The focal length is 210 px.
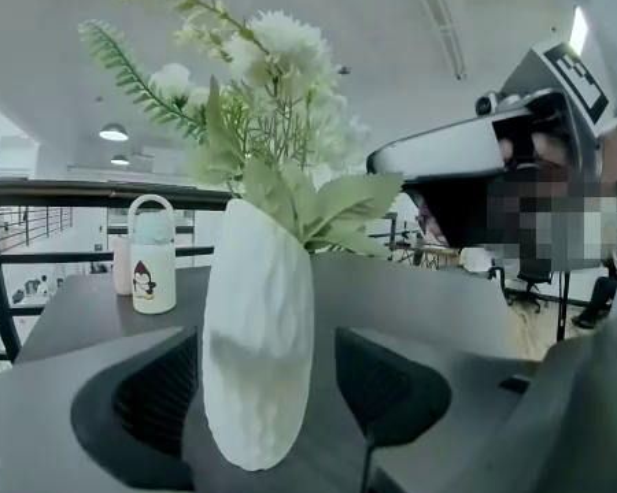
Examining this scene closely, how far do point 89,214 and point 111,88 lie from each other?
4.517 metres

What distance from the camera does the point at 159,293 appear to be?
0.320 m

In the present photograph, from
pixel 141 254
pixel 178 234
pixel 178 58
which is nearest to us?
pixel 141 254

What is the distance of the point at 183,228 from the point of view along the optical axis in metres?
6.821

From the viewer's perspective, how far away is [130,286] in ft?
1.194

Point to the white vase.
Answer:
(255, 343)

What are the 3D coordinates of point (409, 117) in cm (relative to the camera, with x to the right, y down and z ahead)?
(212.1, -255.8, 359.9)

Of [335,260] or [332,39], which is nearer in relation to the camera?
[335,260]

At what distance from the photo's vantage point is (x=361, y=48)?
2437 millimetres

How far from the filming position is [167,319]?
1.052 ft

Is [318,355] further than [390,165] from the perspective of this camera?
Yes

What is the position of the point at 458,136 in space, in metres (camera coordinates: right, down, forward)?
(0.090, -0.062, 0.100)

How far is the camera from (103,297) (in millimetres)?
323

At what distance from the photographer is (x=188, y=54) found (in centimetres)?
220.5

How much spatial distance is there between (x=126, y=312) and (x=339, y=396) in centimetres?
39.5

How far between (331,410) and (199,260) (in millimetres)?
7917

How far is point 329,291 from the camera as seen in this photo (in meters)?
0.580

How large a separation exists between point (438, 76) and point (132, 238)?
490.2cm
